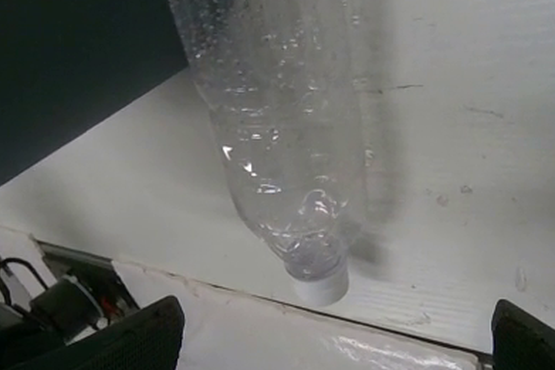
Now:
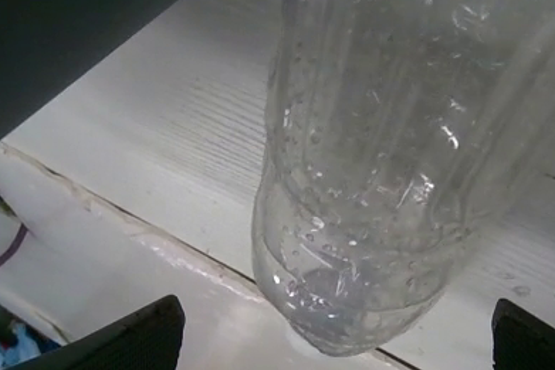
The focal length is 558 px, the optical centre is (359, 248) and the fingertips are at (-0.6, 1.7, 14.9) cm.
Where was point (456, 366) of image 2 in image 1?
[454, 318]
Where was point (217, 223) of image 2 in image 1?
[266, 261]
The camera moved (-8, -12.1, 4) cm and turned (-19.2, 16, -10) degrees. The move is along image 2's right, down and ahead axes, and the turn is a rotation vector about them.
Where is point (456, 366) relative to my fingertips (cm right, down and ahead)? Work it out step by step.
Same point in image 1: (454, 318)
Lens distortion: small
Without the rotation = (454, 318) rotated by (19.2, -16, 10) degrees = (300, 131)
Disparity in y = 131 - 366 = -235 px
Pixels from centre = 131 - 248 = -117 px
Depth = (focal length * move down - pixels from centre * move ahead) / disparity = (558 * (-12.1) - (-117) * 4) / (-235) = (-6751.8 - (-468)) / (-235) = -6283.8 / (-235) = 26.7 cm
Right of the camera = (x - centre x) * depth / focal length = (456 - 359) * 26.7 / 558 = 4.6 cm
Down from the camera = (y - centre y) * depth / focal length = (366 - 248) * 26.7 / 558 = 5.6 cm
Offset = (right, down, depth) - fingertips = (4.6, 5.6, 26.7) - (-0.6, 1.7, 14.9) = (5.2, 3.9, 11.8) cm
Is that point where the fingertips would close? no
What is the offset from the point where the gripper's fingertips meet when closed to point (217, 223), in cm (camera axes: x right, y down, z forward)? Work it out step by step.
Same point in image 1: (266, 261)
Lens distortion: small
Without the rotation = (266, 261) rotated by (19.2, -16, 10) degrees = (99, 25)
Disparity in y = 25 - 223 = -198 px
Pixels from centre = 25 - 248 = -223 px
Depth = (focal length * move down - pixels from centre * move ahead) / disparity = (558 * (-12.1) - (-223) * 4) / (-198) = (-6751.8 - (-892)) / (-198) = -5859.8 / (-198) = 29.6 cm
Right of the camera = (x - centre x) * depth / focal length = (217 - 359) * 29.6 / 558 = -7.5 cm
Down from the camera = (y - centre y) * depth / focal length = (223 - 248) * 29.6 / 558 = -1.3 cm
Offset = (right, down, depth) - fingertips = (-7.5, -1.3, 29.6) - (-0.6, 1.7, 14.9) = (-6.9, -3.0, 14.7) cm
Is that point where the fingertips would close? no
